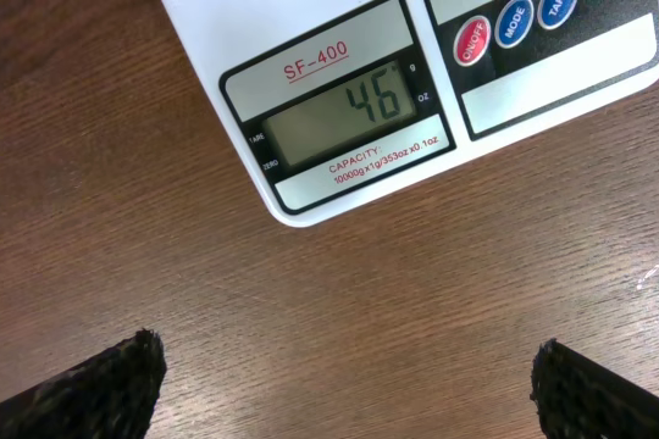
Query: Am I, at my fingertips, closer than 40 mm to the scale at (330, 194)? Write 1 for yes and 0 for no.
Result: 0
